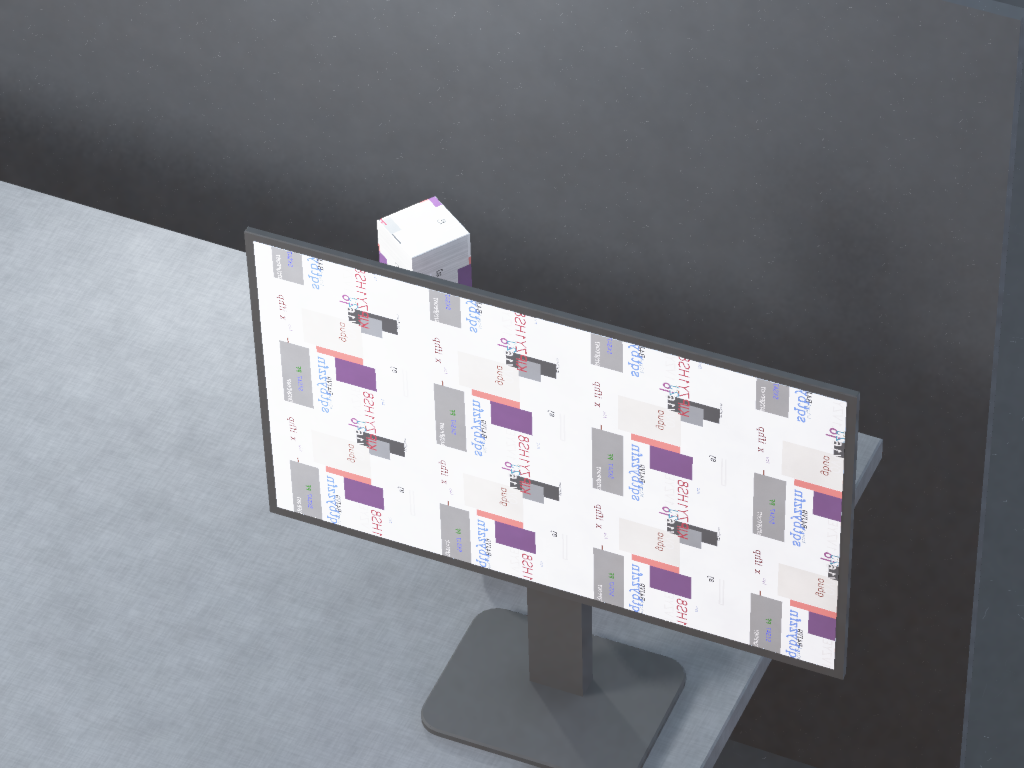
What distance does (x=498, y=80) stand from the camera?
14.678ft

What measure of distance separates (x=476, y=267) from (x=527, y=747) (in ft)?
3.333

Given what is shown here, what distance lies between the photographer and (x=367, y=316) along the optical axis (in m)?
3.588

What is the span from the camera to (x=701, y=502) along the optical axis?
357.3cm

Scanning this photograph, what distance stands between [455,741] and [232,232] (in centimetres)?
117.7

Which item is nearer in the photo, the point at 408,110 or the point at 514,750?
the point at 514,750

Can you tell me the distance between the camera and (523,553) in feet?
12.193

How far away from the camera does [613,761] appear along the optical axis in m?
3.776

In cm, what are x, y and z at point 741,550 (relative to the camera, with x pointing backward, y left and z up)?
(-359.4, -20.4, -14.8)

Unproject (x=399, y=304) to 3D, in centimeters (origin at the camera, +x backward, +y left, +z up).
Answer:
(-356.1, 9.9, 7.0)

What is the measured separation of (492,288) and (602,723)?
99.3 cm

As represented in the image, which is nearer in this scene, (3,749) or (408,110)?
(3,749)

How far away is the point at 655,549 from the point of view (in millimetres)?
3639

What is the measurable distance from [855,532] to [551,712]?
0.967m

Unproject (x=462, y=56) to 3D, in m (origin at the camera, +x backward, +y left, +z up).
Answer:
(-4.473, 0.055, 0.363)

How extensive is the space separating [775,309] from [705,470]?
100.1 centimetres

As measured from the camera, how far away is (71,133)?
4.835 metres

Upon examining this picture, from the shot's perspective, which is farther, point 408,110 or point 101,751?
point 408,110

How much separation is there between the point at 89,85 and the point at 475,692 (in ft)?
3.996

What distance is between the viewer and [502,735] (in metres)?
3.803

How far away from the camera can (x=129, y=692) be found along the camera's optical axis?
12.685 ft
